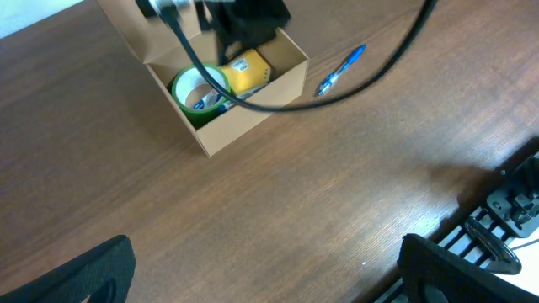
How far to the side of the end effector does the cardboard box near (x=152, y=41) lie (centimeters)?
16.5 cm to the left
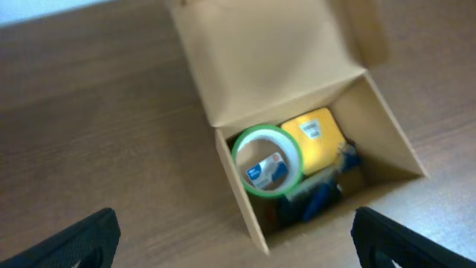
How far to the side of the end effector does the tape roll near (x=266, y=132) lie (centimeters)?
3.8 cm to the right
